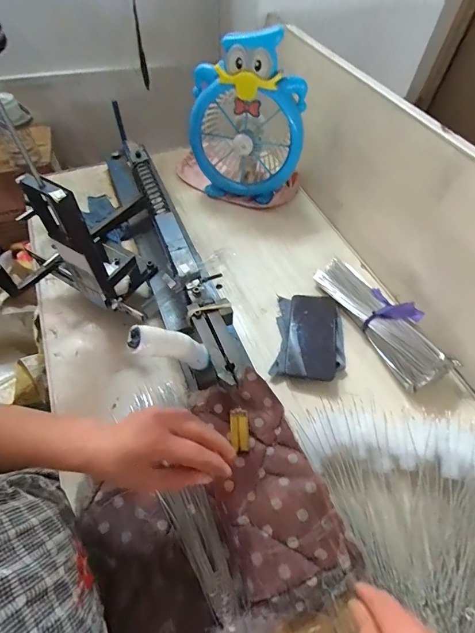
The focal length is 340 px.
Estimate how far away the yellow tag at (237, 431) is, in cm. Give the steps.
Endpoints: (239, 408), (238, 453)
Physical size ~ 5.7 cm
Apparent size = sqrt((239 - 238)**2 + (453 - 408)**2) = 45 px
Depth = focal length * physical size / apparent size = 340 * 5.7 / 45 = 43.1 cm
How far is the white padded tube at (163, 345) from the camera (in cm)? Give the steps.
Endpoints: (127, 335), (209, 357)
Physical size ~ 8.1 cm
Apparent size = sqrt((209 - 127)**2 + (357 - 335)**2) = 85 px
Depth = focal length * physical size / apparent size = 340 * 8.1 / 85 = 32.4 cm
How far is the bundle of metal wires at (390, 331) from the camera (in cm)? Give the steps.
Endpoints: (334, 258), (437, 379)
Physical size ~ 26.7 cm
Apparent size = sqrt((437 - 334)**2 + (379 - 258)**2) = 159 px
Depth = focal length * physical size / apparent size = 340 * 26.7 / 159 = 57.1 cm
